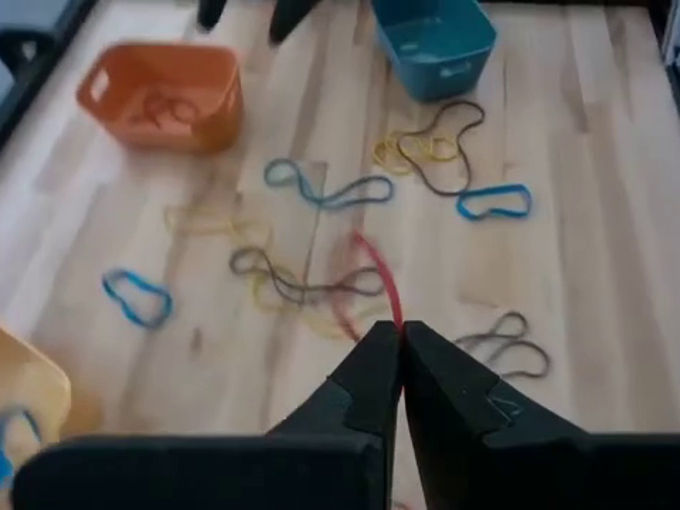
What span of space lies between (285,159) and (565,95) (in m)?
0.315

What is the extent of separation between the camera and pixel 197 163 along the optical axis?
0.485 metres

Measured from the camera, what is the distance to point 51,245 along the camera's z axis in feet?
1.470

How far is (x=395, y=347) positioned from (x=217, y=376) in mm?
316

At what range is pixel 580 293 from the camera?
0.383m

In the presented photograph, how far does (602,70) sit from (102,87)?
552 millimetres

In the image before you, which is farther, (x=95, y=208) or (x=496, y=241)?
(x=95, y=208)

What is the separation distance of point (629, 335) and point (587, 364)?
0.047 m

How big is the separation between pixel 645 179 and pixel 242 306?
402mm

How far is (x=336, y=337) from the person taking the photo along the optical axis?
38.2cm

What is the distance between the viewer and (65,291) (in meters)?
0.423

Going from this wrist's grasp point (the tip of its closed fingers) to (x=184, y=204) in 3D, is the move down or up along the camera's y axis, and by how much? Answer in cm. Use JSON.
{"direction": "up", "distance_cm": 7.0}

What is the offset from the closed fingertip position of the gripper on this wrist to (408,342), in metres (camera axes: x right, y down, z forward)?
(-0.001, -0.002, -0.017)

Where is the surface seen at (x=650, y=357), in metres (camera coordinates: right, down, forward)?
(0.248, 0.082, 0.352)

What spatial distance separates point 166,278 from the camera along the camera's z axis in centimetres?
42.1

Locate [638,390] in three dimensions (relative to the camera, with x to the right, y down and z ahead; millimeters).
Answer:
(230, 104, 341)

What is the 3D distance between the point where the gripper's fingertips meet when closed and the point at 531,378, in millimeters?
290

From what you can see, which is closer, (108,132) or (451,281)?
(451,281)

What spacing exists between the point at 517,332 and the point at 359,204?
7.29 inches

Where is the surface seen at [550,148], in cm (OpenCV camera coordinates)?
(21.5, -10.9, 46.0)

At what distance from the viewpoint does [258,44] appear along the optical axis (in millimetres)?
571

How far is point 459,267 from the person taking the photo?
40.4 centimetres

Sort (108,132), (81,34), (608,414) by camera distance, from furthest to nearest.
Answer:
(81,34), (108,132), (608,414)

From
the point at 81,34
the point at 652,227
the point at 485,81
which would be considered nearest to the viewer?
the point at 652,227

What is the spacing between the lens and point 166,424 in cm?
35.9

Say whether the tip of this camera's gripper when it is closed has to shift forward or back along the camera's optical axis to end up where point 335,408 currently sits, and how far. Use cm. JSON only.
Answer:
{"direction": "back", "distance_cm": 4.4}

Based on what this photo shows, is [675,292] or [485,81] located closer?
[675,292]
